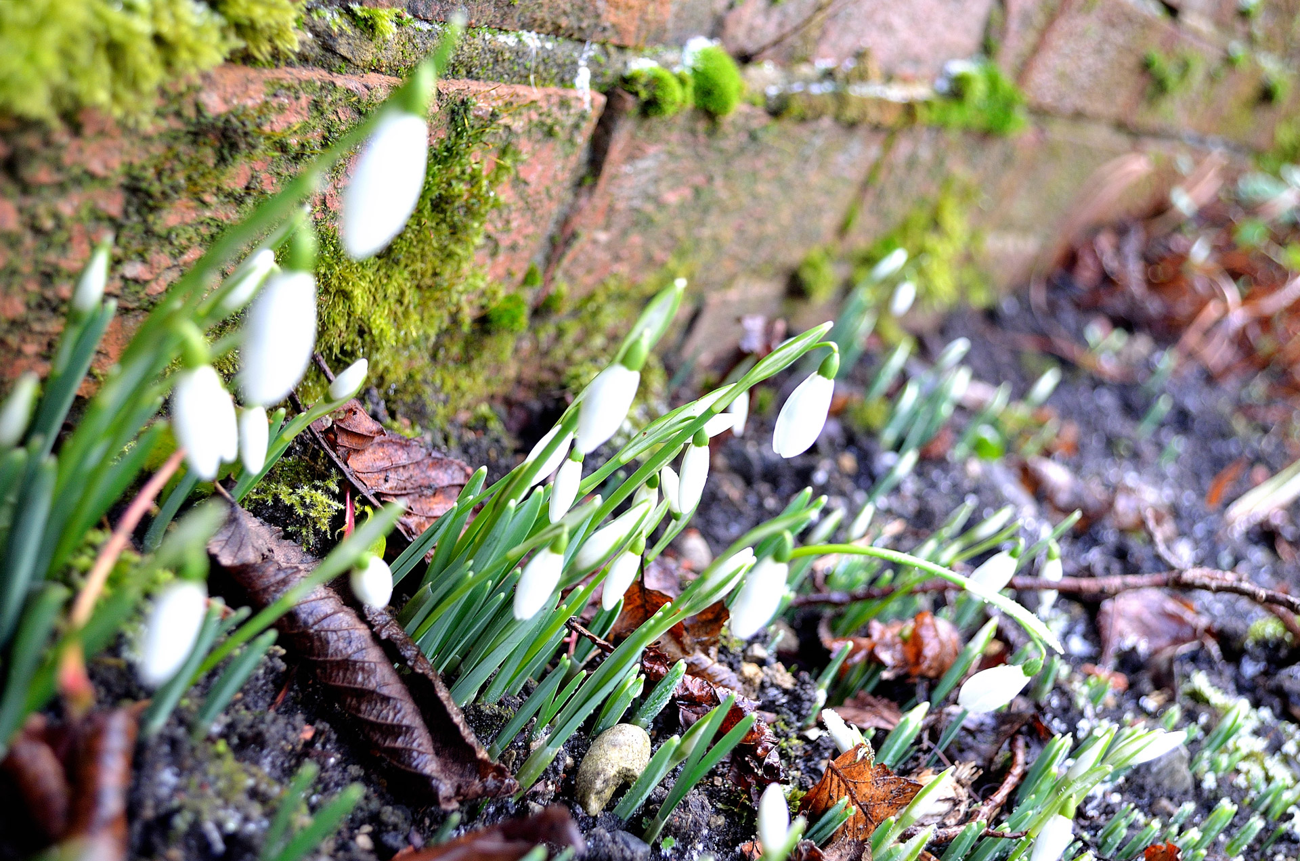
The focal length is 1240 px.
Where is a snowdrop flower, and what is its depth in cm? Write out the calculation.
Pixel: (385, 183)
Endpoints: (355, 259), (412, 114)
Apparent size = sqrt((412 - 355)^2 + (259 - 114)^2) = 156 px
Physical size ≈ 2.5 cm
Distance from the camera = focal length * physical size / apparent size = 1240 * 2.5 / 156 = 19.9 cm
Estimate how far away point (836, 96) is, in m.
0.421
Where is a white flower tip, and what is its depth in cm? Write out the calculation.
Pixel: (172, 631)
Endpoints: (147, 686), (193, 580)
Apparent size = sqrt((193 - 147)^2 + (686 - 580)^2) = 116 px
Physical size ≈ 1.7 cm
Distance from the camera = focal length * physical size / apparent size = 1240 * 1.7 / 116 = 18.2 cm
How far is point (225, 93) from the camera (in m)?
0.239
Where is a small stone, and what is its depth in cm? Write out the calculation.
Pixel: (611, 765)
Endpoints: (580, 805), (640, 727)
Apparent size = sqrt((640 - 580)^2 + (805 - 727)^2) = 98 px
Physical size ≈ 2.1 cm
Distance from the camera = focal length * physical size / apparent size = 1240 * 2.1 / 98 = 26.6 cm
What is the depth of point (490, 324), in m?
0.352
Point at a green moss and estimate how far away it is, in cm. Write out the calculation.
Pixel: (978, 103)
Endpoints: (918, 107), (1024, 99)
Apparent size = sqrt((1024 - 918)^2 + (107 - 99)^2) = 106 px
Physical size ≈ 4.3 cm
Distance from the camera = focal length * physical size / apparent size = 1240 * 4.3 / 106 = 50.3 cm
